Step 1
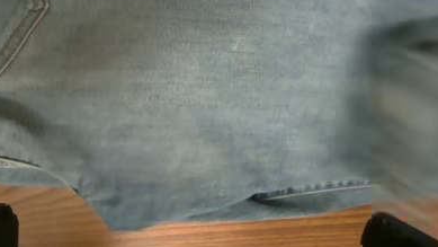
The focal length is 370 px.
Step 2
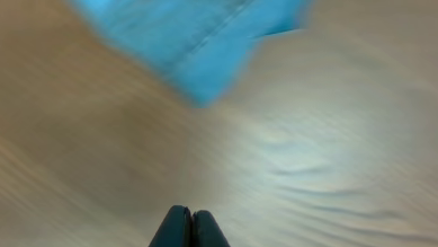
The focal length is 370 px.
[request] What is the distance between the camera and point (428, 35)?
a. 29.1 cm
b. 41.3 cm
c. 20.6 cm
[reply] a.
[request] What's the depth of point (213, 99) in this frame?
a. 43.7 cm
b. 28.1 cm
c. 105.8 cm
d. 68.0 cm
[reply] b.
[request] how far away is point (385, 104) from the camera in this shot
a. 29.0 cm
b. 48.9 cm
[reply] a.
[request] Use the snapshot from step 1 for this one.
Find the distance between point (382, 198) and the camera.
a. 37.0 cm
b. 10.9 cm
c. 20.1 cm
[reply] a.
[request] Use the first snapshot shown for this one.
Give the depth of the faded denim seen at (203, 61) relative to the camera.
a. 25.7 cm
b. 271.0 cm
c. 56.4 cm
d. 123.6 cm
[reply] a.
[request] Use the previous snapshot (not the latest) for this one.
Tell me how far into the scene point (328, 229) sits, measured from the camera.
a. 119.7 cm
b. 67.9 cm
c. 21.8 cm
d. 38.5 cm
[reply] d.
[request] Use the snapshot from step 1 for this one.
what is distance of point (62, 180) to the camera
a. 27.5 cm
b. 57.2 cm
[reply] a.
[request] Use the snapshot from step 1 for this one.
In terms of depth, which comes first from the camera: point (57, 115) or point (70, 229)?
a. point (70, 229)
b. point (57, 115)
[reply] b.
